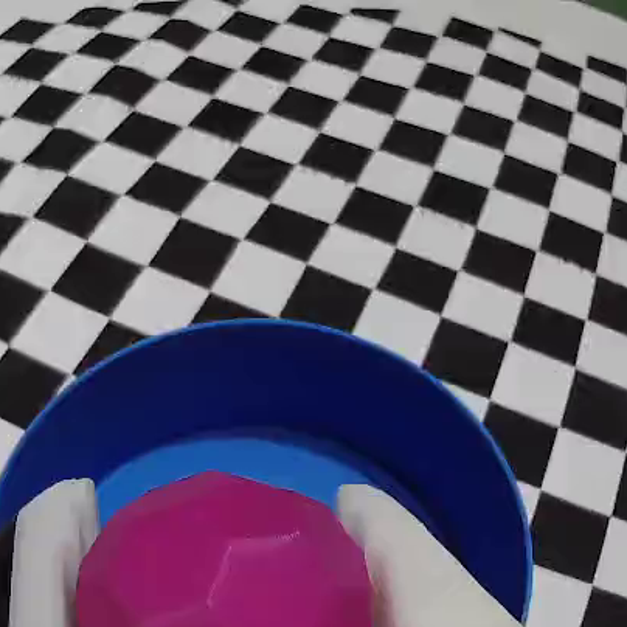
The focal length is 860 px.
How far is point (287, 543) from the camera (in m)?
0.087
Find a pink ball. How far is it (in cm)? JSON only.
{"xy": [222, 585], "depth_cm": 8.2}
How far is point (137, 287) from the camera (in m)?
0.231
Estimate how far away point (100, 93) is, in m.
0.280
